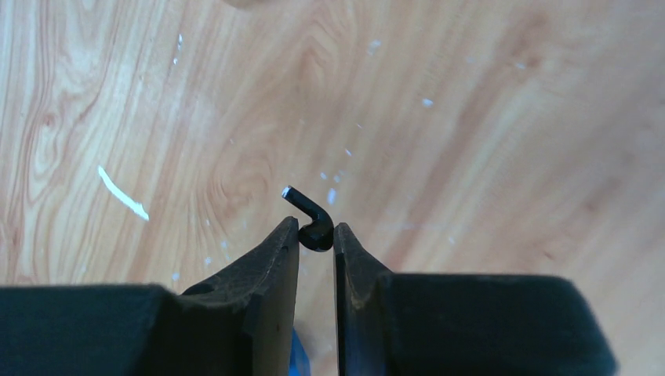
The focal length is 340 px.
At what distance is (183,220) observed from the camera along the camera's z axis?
17.9 cm

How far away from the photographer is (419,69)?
166 mm

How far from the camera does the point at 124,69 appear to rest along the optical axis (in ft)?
0.482

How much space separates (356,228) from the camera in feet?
0.646

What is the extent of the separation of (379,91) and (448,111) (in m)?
0.039

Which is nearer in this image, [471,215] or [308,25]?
[308,25]

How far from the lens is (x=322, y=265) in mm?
204

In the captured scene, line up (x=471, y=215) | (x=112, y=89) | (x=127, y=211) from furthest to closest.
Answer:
(x=471, y=215)
(x=127, y=211)
(x=112, y=89)

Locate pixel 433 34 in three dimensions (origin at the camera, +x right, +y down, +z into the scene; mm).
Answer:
(50, -72, 160)

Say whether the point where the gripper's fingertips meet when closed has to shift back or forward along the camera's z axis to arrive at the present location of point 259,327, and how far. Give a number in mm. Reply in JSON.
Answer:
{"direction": "back", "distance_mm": 91}

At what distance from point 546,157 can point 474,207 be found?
5.0cm

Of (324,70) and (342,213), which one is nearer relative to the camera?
(324,70)

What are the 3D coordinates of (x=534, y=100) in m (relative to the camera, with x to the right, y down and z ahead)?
(0.111, -0.046, 0.181)

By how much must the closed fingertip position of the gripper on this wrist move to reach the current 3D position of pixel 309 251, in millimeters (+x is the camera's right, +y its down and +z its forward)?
(-6, 21, 50)

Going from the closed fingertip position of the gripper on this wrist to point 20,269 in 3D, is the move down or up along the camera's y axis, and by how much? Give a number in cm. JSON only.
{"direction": "down", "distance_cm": 2.7}

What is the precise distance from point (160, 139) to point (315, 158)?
76mm

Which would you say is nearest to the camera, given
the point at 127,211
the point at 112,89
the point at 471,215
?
the point at 112,89

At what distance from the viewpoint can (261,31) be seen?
0.488ft

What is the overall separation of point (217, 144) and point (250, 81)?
3.5 centimetres

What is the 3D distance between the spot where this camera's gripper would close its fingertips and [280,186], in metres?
0.040

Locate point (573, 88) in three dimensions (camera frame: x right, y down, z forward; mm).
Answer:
(133, -53, 181)

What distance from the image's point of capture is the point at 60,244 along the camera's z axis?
175 mm

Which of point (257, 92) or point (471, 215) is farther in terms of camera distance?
point (471, 215)

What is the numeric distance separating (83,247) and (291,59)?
0.147 meters

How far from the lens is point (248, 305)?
0.054 meters

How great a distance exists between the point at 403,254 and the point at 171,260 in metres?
0.137

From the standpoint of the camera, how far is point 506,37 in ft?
0.542
